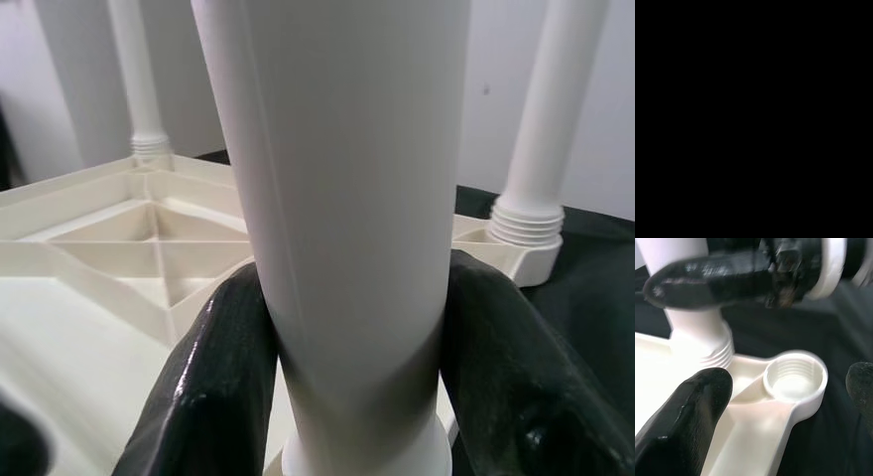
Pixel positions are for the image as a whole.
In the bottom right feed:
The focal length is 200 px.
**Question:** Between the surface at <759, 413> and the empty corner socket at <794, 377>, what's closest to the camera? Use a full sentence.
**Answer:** Comparing how far the surface at <759, 413> and the empty corner socket at <794, 377> are from the camera, the nearer is the surface at <759, 413>.

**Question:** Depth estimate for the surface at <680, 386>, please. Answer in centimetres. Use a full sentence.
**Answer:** Measured from the camera, the surface at <680, 386> is 7.8 cm away.

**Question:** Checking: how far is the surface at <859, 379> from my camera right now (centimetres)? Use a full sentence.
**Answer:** Looking through the camera, the surface at <859, 379> is about 8.6 cm away.

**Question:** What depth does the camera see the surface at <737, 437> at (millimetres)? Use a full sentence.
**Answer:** From the viewpoint of this photo, the surface at <737, 437> is 169 mm away.

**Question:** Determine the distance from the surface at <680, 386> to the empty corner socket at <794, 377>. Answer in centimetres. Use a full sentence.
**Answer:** The distance of the surface at <680, 386> from the empty corner socket at <794, 377> is about 14.3 cm.

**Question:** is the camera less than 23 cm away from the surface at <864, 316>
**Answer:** No

